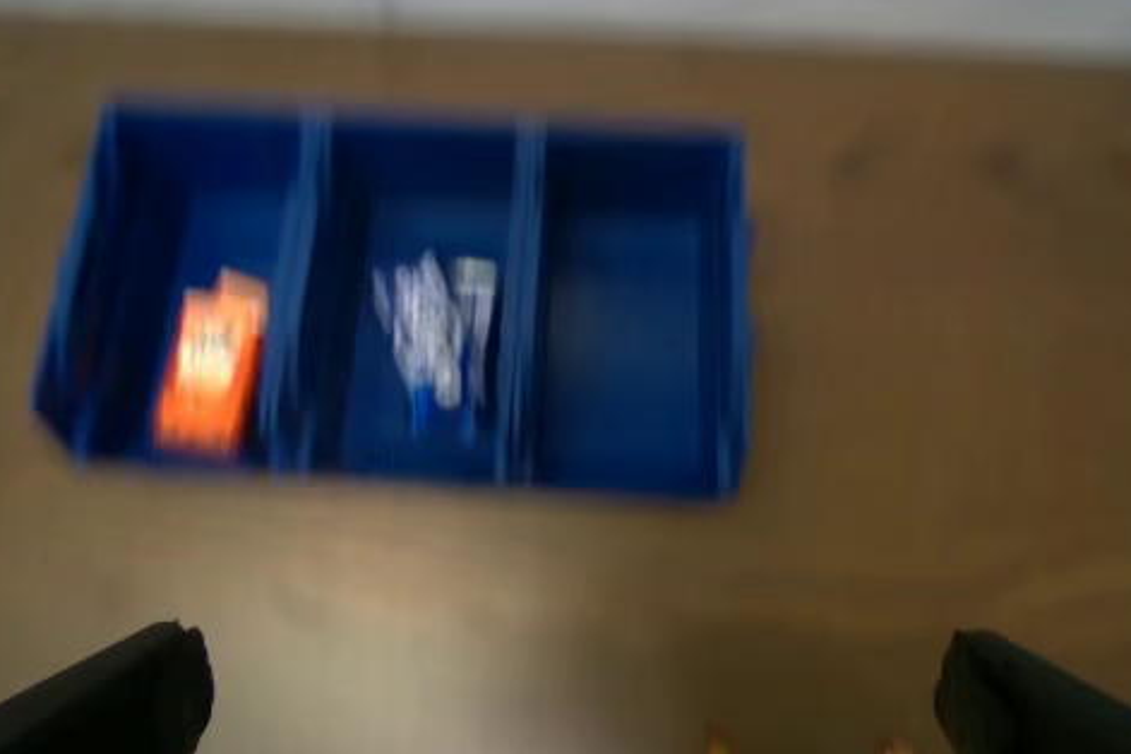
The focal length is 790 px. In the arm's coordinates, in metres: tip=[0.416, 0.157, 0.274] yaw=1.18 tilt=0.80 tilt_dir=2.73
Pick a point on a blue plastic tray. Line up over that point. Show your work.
Blue plastic tray: pixel (306, 198)
Going straight down, the gripper lands at: (569, 637)
Gap right in the image ~ -0.121 m
Gap up in the image ~ 0.178 m
Image right, in the arm's axes = (cos(yaw), sin(yaw)) = (cos(1.18), sin(1.18)) = (0.381, 0.925)
Image up, in the arm's axes = (-sin(yaw), cos(yaw)) = (-0.925, 0.381)
Move = gap right * image right + gap up * image up = -0.121 * (0.381, 0.925) + 0.178 * (-0.925, 0.381) = (-0.211, -0.044) m
New position = tip + move = (0.416, 0.157) + (-0.211, -0.044) = (0.205, 0.113) m
Length of the move = sqrt((-0.211)**2 + (-0.044)**2) = 0.216 m
Lined up before moving (within 0.02 m)? 0.216 >= 0.02, so no
